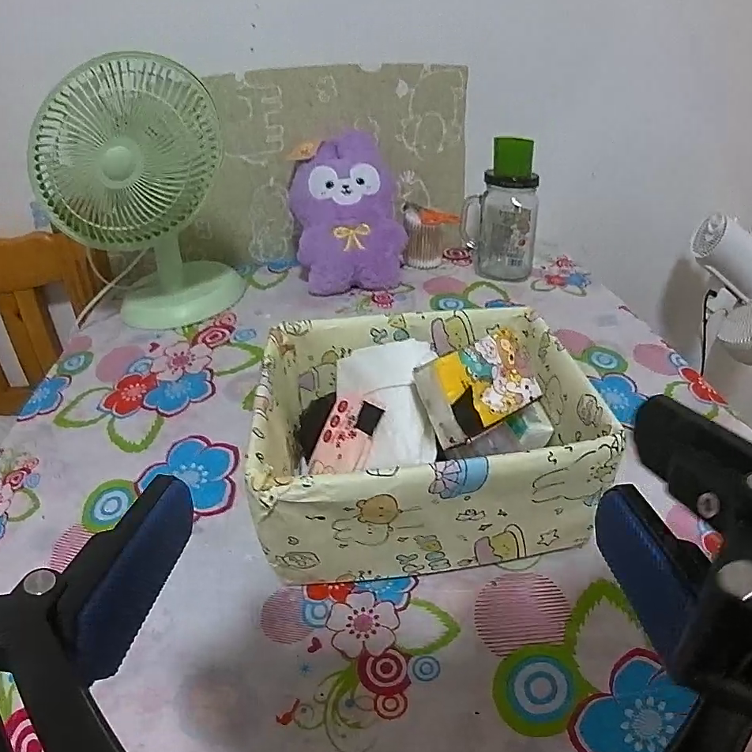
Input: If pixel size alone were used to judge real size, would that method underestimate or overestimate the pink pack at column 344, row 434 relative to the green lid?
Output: overestimate
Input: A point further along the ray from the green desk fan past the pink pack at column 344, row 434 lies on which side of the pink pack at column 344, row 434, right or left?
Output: right
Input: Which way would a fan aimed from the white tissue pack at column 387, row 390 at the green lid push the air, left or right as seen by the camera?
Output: right
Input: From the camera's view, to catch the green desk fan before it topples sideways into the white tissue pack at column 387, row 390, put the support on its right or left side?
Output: right
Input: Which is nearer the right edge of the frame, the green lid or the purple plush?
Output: the green lid
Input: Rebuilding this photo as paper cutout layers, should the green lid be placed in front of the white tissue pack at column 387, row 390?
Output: no
